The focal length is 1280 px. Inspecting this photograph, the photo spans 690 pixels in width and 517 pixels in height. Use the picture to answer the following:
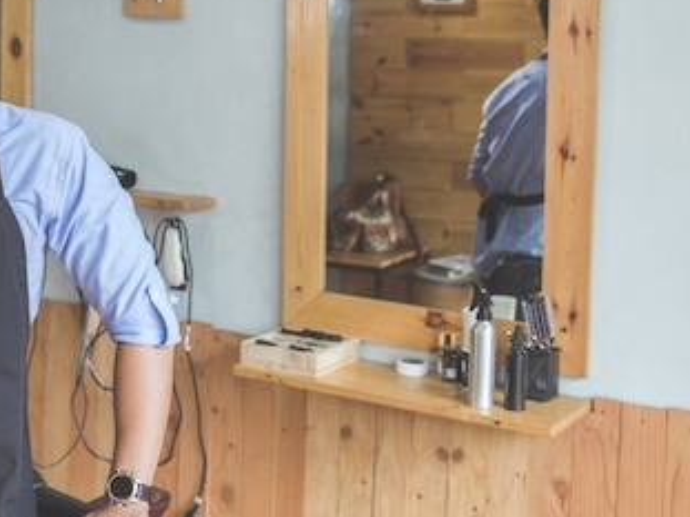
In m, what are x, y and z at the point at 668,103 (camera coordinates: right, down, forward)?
(0.59, -0.29, 2.43)

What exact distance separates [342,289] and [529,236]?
1.50 feet

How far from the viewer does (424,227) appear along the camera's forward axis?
271cm

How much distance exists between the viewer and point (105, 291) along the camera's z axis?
1673 millimetres

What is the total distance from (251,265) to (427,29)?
69cm

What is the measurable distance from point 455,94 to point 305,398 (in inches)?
30.3

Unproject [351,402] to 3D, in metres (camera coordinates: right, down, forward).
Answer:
(0.01, 0.32, 2.85)

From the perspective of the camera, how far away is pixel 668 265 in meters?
2.47

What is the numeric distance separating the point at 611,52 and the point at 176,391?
1.32m

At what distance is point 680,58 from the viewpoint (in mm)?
2406

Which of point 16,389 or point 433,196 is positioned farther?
point 433,196

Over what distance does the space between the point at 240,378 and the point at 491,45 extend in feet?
3.19

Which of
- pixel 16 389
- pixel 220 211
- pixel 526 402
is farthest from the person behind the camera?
pixel 220 211

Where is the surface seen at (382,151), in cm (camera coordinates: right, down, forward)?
(8, -23, 277)

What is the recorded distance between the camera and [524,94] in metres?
2.57

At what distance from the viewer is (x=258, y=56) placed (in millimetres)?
2884

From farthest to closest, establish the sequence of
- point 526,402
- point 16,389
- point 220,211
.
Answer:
1. point 220,211
2. point 526,402
3. point 16,389

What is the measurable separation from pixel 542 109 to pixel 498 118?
0.34 ft

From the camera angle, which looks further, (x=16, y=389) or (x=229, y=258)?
(x=229, y=258)

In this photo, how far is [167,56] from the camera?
9.89ft

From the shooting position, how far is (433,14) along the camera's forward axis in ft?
8.71

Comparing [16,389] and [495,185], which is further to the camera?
[495,185]

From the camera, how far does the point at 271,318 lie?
116 inches
